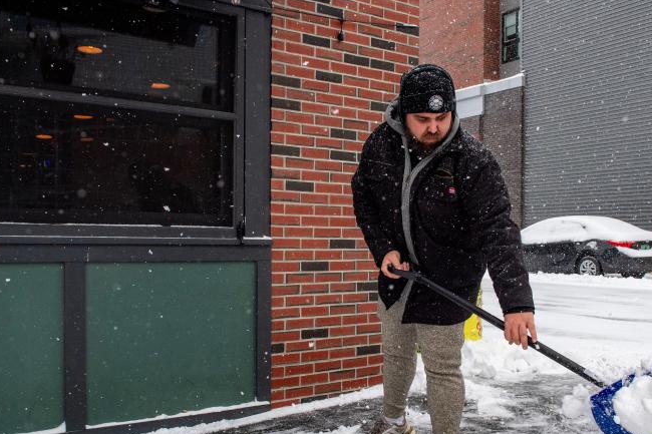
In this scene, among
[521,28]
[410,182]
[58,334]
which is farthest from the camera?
[521,28]

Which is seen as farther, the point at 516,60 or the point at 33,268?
the point at 516,60

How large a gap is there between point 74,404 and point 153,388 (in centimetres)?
43

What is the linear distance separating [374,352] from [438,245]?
1879mm

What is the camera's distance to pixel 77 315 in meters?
3.71

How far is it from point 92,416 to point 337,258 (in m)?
1.81

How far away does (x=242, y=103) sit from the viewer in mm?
4307

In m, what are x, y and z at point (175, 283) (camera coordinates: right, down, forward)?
(-0.87, 0.39, 4.04)

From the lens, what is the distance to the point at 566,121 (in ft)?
63.1

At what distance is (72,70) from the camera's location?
12.7ft

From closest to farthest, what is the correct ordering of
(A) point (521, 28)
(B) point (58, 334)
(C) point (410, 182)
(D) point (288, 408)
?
(C) point (410, 182) < (B) point (58, 334) < (D) point (288, 408) < (A) point (521, 28)

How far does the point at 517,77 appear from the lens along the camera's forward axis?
69.1ft

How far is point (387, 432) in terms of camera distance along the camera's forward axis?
3.50 meters

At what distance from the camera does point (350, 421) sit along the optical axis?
4078 mm

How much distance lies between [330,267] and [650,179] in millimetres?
14598

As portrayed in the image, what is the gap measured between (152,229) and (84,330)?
67 cm

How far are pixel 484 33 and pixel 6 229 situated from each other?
67.9 ft

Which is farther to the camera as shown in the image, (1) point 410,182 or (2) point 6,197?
(2) point 6,197

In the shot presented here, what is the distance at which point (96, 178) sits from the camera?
12.9 ft

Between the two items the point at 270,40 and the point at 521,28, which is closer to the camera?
the point at 270,40

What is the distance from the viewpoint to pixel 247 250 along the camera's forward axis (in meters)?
4.28

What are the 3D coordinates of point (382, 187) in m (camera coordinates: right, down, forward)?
(0.27, -0.14, 3.27)

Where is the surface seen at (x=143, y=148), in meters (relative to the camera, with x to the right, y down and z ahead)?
(-1.05, -0.39, 4.09)
